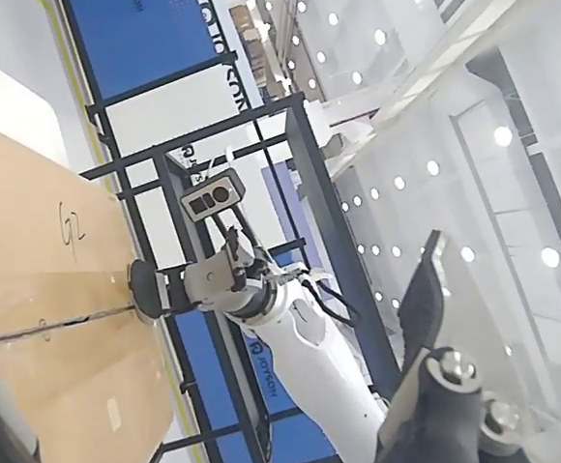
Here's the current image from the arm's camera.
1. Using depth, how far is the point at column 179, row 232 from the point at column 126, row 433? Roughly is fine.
Around 75 centimeters.
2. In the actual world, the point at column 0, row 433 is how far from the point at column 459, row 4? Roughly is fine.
~547 centimeters
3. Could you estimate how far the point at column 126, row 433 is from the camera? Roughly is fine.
The depth is 31 centimeters.
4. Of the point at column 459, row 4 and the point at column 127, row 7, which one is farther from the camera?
Farther: the point at column 459, row 4
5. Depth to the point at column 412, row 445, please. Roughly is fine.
The point at column 412, row 445 sits about 7 centimeters away.
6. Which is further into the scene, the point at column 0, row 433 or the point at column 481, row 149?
Farther: the point at column 481, row 149
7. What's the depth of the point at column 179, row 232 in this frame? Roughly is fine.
104 centimeters from the camera.
